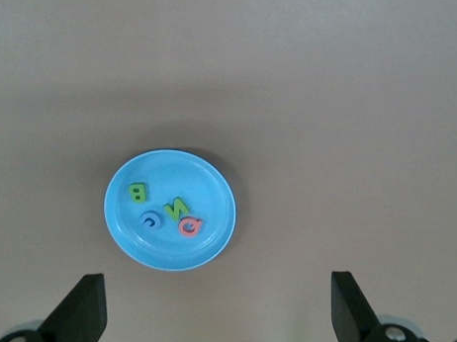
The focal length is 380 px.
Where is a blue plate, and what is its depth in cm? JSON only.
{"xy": [169, 203], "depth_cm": 59.2}
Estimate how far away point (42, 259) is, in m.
0.629
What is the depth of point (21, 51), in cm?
54.6
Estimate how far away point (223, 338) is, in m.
0.660
